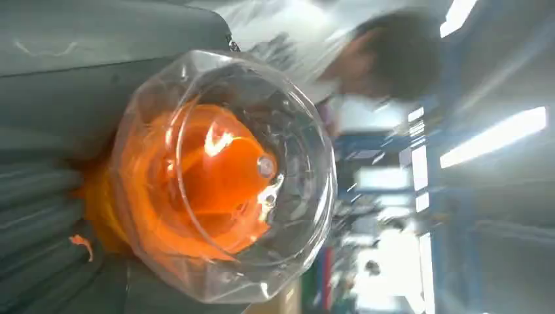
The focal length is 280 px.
Is point (363, 222) more than 7.1 meters from where the picture was taken?
[1] No [2] Yes
1

Measure how far point (397, 224) and point (363, 222) are from each other.
[1] 0.37 meters [2] 0.62 meters [3] 0.22 meters [4] 1.02 meters
1

From this vantage point, how far off is point (397, 224)?
[1] 3.07 meters [2] 1.70 meters
1

